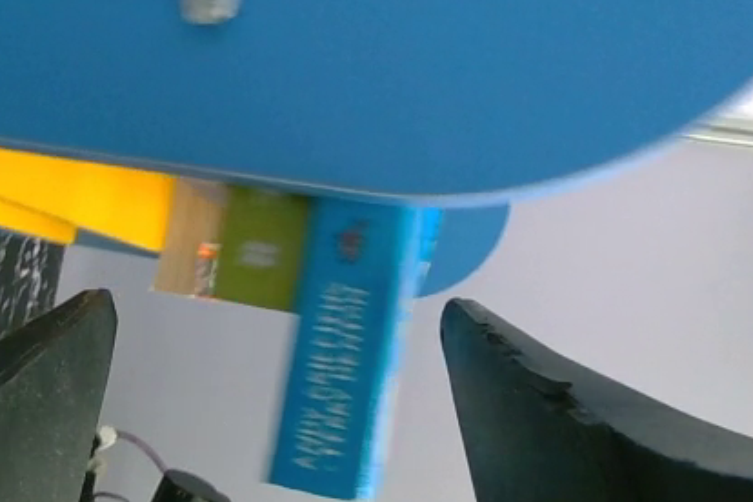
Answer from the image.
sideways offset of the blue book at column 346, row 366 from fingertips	16 mm to the right.
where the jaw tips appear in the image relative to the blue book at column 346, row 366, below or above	Above.
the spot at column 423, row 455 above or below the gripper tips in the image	Below.
